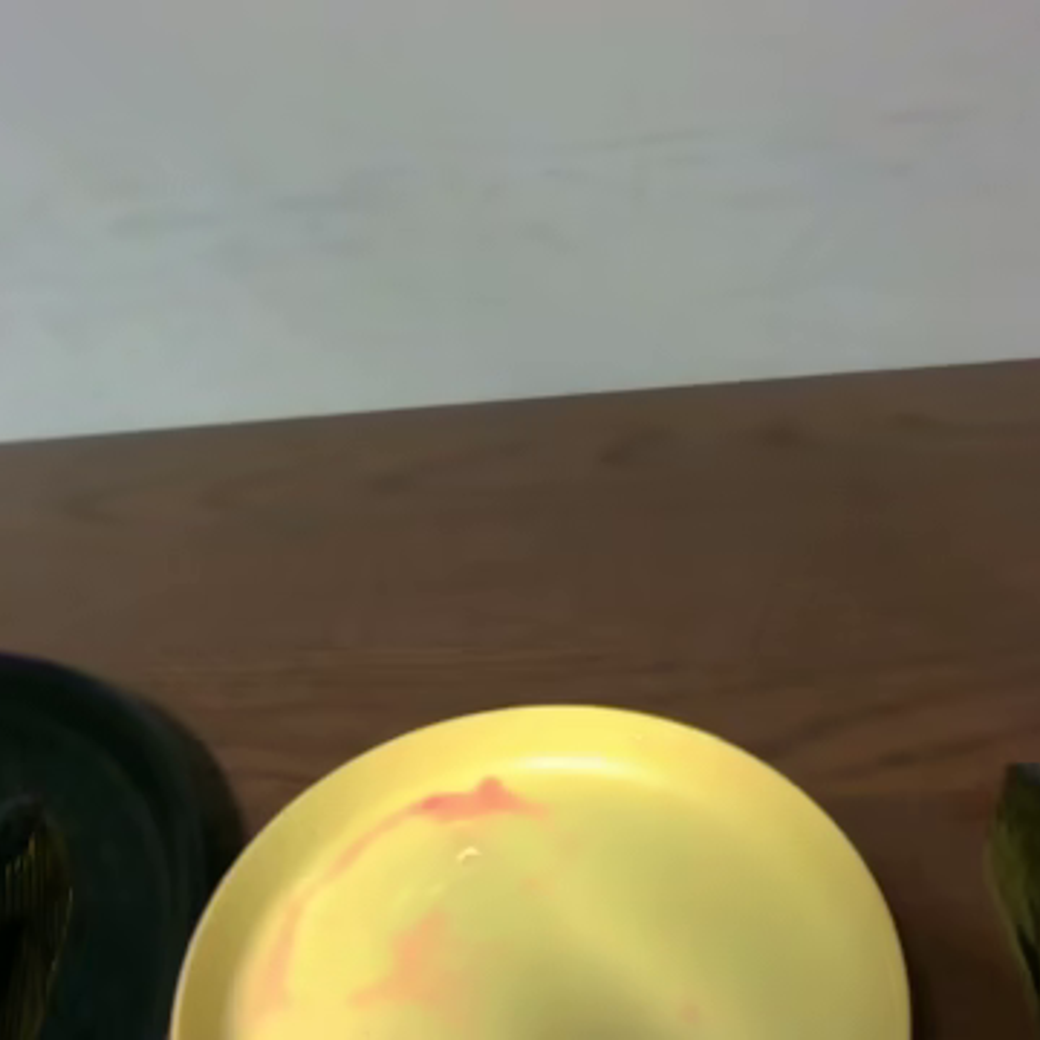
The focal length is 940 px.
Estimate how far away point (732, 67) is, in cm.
52.8
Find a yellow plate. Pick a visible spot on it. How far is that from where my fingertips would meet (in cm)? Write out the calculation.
Where the fingertips would meet: pixel (498, 860), depth ≈ 9.5 cm
Yellow plate: pixel (556, 876), depth ≈ 28.7 cm
Ahead = object depth - fingertip depth = 28.7 - 9.5 = 19.2 cm
Right of the fingertips ≈ 1.7 cm
Down from the fingertips ≈ 7.6 cm
Distance = √(ahead² + right² + down²) = √(19.2² + 1.7² + 7.6²) = 20.7 cm
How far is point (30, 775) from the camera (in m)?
0.357
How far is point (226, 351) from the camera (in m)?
0.615
